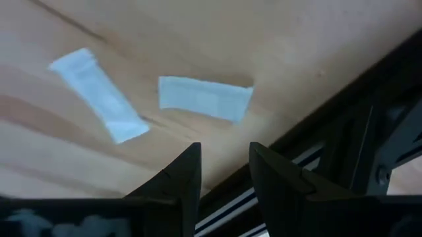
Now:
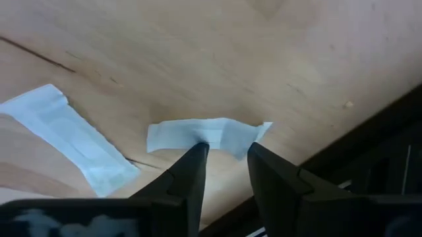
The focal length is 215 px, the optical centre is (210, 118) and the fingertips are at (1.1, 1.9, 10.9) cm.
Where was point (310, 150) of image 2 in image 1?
[294, 117]
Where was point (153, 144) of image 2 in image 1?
[164, 101]
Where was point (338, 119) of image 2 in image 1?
[314, 86]
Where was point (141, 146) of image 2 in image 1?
[154, 102]
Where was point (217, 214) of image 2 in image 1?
[218, 179]
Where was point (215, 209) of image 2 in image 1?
[216, 174]
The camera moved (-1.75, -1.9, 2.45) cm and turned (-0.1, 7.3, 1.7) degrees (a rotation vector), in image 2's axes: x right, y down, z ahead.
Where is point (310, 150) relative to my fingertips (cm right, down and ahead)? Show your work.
In image 1: (294, 117)
Lens distortion: small
Without the rotation = (294, 117) rotated by (0.1, -7.3, -1.7) degrees = (264, 115)
Disparity in x = 264 - 310 = -46 px
Pixels from centre = 264 - 210 = 54 px
Depth = (focal length × move right - pixels from centre × move ahead) / disparity = (215 × (-1.75) - 54 × 2.45) / (-46) = (-376.25 - 132.3) / (-46) = -508.55 / (-46) = 11.1 cm
Right of the camera = (x - centre x) × depth / focal length = (310 - 210) × 11.1 / 215 = 5.2 cm
Down from the camera = (y - centre y) × depth / focal length = (150 - 118) × 11.1 / 215 = 1.7 cm
Offset = (right, down, depth) - fingertips = (5.2, 1.7, 11.1) - (1.1, 1.9, 10.9) = (4.1, -0.2, 0.2) cm
Between the fingers? maybe
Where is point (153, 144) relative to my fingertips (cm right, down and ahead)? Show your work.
In image 1: (164, 101)
Lens distortion: small
Without the rotation = (164, 101) rotated by (0.1, -7.3, -1.7) degrees = (134, 102)
Disparity in y = 102 - 144 = -42 px
Pixels from centre = 102 - 118 = -16 px
Depth = (focal length × move down - pixels from centre × move ahead) / disparity = (215 × (-1.9) - (-16) × 2.45) / (-42) = (-408.5 - (-39.2)) / (-42) = -369.3 / (-42) = 8.8 cm
Right of the camera = (x - centre x) × depth / focal length = (153 - 210) × 8.8 / 215 = -2.3 cm
Down from the camera = (y - centre y) × depth / focal length = (144 - 118) × 8.8 / 215 = 1.1 cm
Offset = (right, down, depth) - fingertips = (-2.3, 1.1, 8.8) - (1.1, 1.9, 10.9) = (-3.4, -0.8, -2.1) cm
Between the fingers? maybe
